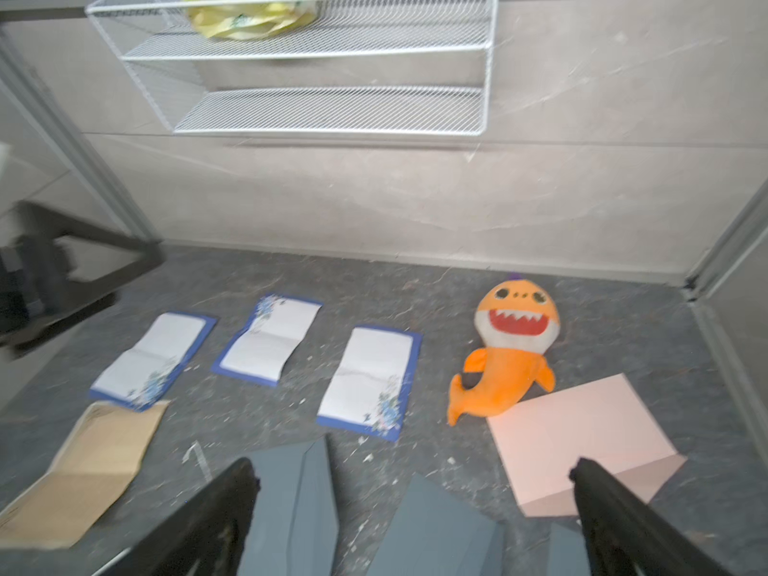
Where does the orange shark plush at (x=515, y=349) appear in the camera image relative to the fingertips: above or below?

above

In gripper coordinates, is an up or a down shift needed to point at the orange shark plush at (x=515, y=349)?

down

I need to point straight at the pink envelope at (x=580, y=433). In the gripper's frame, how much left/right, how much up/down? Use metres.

right by 0.22 m, down by 0.27 m

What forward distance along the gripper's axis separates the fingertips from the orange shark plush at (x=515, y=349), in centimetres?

30 cm

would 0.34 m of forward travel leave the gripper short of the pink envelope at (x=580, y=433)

no

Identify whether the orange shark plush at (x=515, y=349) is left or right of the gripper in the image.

right

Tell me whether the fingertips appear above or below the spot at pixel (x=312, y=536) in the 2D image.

above

